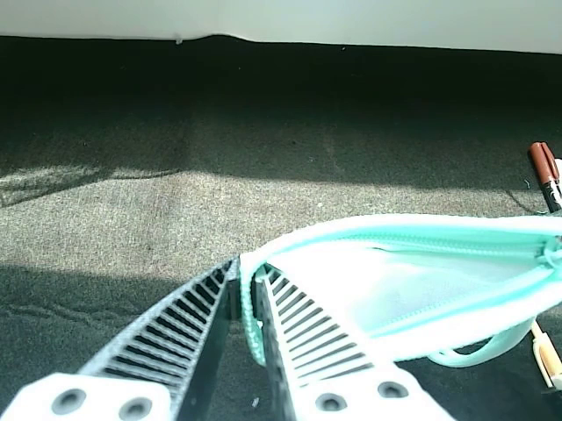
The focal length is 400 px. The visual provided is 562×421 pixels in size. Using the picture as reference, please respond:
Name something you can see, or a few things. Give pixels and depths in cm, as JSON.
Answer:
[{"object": "mint-green fabric zip pouch", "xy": [421, 273], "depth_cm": 16.3}]

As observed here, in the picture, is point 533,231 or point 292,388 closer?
point 292,388

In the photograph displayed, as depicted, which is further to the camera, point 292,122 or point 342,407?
point 292,122

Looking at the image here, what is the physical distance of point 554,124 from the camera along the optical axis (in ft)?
1.070

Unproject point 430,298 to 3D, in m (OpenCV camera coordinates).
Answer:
(0.061, 0.033, 0.160)

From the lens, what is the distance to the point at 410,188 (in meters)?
0.314

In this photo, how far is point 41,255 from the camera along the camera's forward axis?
1.003 feet

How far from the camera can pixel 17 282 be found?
11.79 inches

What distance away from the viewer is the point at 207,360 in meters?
0.105

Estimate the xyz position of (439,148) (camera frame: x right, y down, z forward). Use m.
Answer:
(0.132, -0.055, 0.325)

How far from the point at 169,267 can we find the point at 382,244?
182mm

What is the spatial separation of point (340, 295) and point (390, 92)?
0.244 m

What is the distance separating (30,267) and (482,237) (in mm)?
307

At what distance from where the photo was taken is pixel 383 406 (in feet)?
0.246

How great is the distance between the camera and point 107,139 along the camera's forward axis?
13.41 inches

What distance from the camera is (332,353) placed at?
3.76 inches

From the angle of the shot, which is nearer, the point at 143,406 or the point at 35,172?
the point at 143,406

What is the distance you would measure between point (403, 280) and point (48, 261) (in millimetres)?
266
